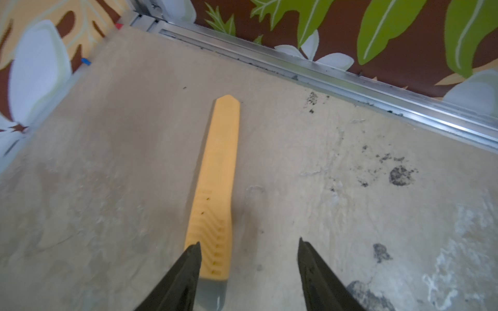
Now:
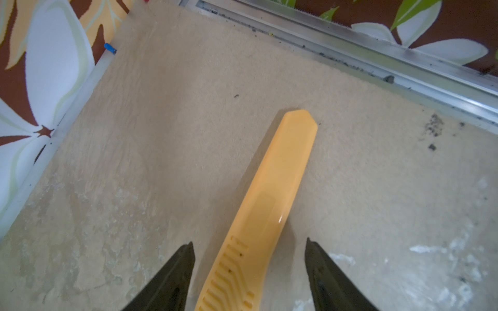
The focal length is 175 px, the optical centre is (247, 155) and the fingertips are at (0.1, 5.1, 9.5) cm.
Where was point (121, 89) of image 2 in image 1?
[94, 88]
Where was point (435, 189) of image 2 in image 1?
[314, 136]
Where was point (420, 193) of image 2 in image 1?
[305, 139]
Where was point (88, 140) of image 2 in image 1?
[61, 127]
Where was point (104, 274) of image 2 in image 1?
[68, 231]
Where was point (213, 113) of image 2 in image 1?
[167, 100]
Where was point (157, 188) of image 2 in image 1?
[120, 156]
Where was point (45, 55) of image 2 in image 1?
[29, 65]
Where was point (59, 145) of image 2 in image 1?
[33, 135]
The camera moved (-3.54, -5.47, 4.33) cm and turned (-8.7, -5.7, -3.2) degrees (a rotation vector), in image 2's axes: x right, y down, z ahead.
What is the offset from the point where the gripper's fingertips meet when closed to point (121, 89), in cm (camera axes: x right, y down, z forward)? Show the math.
In image 1: (94, 88)
Lens distortion: small
With the camera's turn undone = (94, 88) rotated by (8.7, 5.7, 3.2) degrees = (117, 54)
Shift in y = 54 − 89 = -35 px
Pixels from centre = 54 − 155 = -101 px
Depth = (focal length × move down − pixels from centre × move ahead) / shift = (175 × (-5.47) − (-101) × 4.33) / (-35) = (-957.25 − (-437.33)) / (-35) = -519.92 / (-35) = 14.9 cm
Right of the camera ≈ -10.8 cm
Down from the camera ≈ -5.2 cm
From the fingertips = (right, down, depth) − fingertips = (-10.8, -5.2, 14.9) − (0.1, 5.1, 9.5) = (-10.9, -10.3, 5.4) cm
Would closing now pinch that exact spot? no
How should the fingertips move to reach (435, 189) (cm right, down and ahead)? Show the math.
In image 1: (314, 136)
Lens distortion: small
With the camera's turn undone = (314, 136) rotated by (8.7, 5.7, 3.2) degrees = (339, 112)
Shift in x = 339 − 435 = -96 px
Pixels from centre = 339 − 247 = 92 px
Depth = (focal length × move right − pixels from centre × move ahead) / shift = (175 × (-3.54) − 92 × 4.33) / (-96) = (-619.5 − 398.36) / (-96) = -1017.86 / (-96) = 10.6 cm
Right of the camera ≈ 11.4 cm
Down from the camera ≈ 1.9 cm
From the fingertips = (right, down, depth) − fingertips = (11.4, 1.9, 10.6) − (0.1, 5.1, 9.5) = (11.3, -3.2, 1.1) cm
Would closing now pinch that exact spot? no
